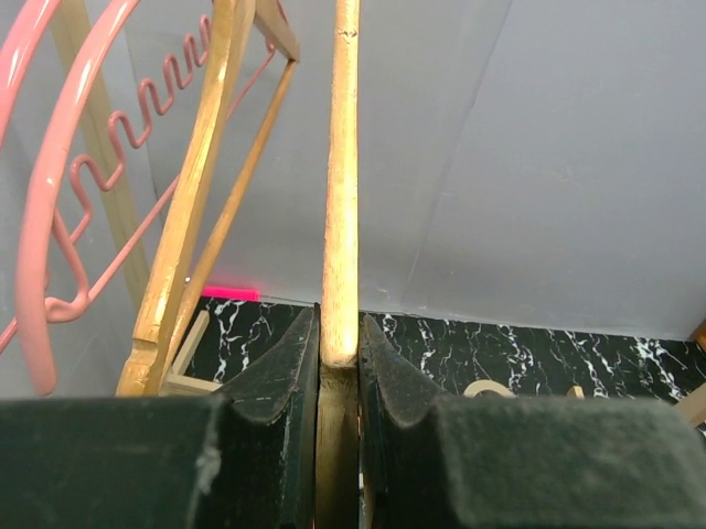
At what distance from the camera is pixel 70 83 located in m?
0.171

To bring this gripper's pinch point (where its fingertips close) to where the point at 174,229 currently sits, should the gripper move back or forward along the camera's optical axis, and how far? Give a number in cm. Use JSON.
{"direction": "forward", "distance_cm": 4.0}

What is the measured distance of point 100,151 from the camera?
292 millimetres

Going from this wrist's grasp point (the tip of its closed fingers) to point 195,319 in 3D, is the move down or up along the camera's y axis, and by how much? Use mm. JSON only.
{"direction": "down", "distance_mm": 63}

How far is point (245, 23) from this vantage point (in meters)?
0.215

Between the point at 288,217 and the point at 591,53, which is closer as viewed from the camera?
the point at 591,53

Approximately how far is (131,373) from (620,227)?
706mm

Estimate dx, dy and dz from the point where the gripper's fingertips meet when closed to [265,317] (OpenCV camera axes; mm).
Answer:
(-129, 64, 560)

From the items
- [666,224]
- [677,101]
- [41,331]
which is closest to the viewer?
[41,331]

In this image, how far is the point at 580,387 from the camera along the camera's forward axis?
69.6 centimetres

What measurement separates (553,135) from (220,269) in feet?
1.770

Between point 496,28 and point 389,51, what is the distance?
0.122 meters

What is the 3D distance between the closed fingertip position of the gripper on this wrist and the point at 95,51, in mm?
150

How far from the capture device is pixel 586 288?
2.413 ft

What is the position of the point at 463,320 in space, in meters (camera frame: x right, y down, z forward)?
(0.211, 0.094, 0.768)

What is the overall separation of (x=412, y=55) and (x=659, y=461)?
0.545 meters

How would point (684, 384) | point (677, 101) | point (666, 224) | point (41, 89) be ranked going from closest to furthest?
point (41, 89)
point (677, 101)
point (666, 224)
point (684, 384)

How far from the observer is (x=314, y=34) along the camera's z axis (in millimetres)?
491

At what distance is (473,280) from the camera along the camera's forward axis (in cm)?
72.8

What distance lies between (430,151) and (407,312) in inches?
11.66

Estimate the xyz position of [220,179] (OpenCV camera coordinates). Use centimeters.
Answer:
(-17.8, -12.6, 61.6)

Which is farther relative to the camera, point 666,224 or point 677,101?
point 666,224

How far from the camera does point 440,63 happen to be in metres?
0.510

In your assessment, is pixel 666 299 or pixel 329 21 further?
pixel 666 299

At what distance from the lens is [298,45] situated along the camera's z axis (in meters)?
0.456

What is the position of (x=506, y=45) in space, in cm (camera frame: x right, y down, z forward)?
(18.7, -25.7, 49.6)

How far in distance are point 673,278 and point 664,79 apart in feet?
1.178
